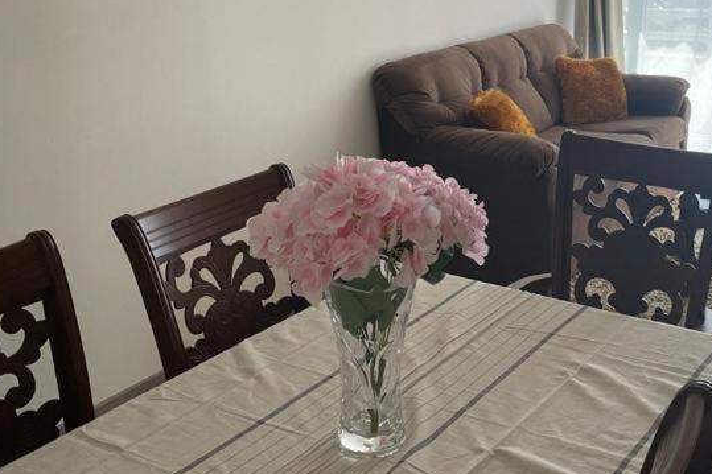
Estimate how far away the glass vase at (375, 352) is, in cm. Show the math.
Endpoints: (372, 272), (361, 456)
True span ~ 27.4 cm
Span in the image = sqrt((372 - 361)**2 + (456 - 272)**2) = 184 px
Focal length ~ 1030 px
Distance from the camera = focal length * true span / span in the image = 1030 * 27.4 / 184 = 153.4 cm
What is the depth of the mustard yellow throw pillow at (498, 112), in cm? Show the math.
Endpoints: (469, 115), (533, 126)
True span ~ 28.5 cm
Span in the image = sqrt((533 - 469)**2 + (126 - 115)**2) = 65 px
Distance from the camera = focal length * true span / span in the image = 1030 * 28.5 / 65 = 451.6 cm
